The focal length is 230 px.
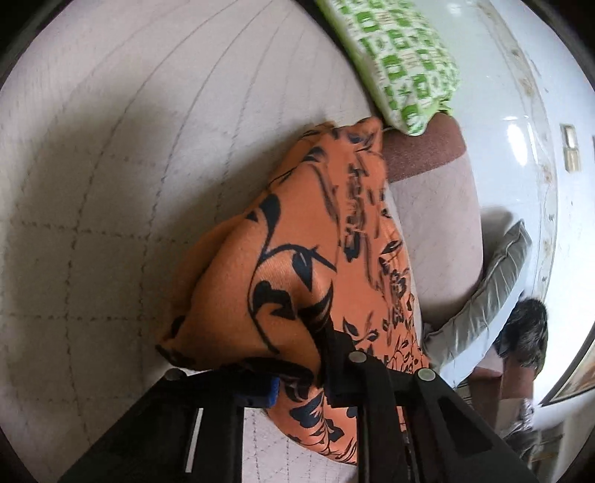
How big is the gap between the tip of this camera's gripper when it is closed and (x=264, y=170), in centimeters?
9.6

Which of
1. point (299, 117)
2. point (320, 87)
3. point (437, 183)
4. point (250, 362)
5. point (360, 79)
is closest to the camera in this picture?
point (250, 362)

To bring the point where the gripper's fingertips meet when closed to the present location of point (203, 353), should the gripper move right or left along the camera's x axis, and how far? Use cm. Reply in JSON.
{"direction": "left", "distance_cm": 3.3}

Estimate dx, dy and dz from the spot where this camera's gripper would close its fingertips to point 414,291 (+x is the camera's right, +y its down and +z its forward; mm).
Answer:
(323, 67, 431)

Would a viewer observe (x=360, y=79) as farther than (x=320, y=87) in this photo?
Yes

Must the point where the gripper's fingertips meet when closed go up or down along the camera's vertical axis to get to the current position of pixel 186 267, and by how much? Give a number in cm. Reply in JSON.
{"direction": "up", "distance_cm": 2.9}

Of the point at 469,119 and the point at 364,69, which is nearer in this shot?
the point at 364,69

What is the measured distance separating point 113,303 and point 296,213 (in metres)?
0.091

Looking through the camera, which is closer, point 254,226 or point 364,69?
point 254,226

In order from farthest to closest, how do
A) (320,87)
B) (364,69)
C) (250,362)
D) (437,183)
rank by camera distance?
(437,183), (364,69), (320,87), (250,362)

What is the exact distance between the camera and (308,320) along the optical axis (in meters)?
0.096

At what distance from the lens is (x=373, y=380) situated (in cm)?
6.6

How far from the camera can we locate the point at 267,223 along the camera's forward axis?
9.3cm

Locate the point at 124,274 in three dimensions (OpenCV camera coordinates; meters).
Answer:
(-0.073, 0.009, 0.077)

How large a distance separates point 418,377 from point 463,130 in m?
0.845

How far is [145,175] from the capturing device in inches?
3.42

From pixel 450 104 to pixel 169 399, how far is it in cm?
89.9

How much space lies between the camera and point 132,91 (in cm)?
7.6

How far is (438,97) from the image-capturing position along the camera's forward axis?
30.2 cm

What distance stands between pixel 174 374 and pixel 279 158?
0.499 feet

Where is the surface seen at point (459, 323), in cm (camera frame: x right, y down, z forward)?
(46.7, 20.0, 51.3)

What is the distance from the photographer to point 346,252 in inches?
7.32

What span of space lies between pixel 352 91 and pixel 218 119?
0.313m

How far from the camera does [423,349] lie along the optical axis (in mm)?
566

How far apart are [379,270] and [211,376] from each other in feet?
0.739

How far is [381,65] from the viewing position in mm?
274

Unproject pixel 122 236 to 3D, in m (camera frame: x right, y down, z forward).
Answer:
(-0.075, -0.008, 0.078)
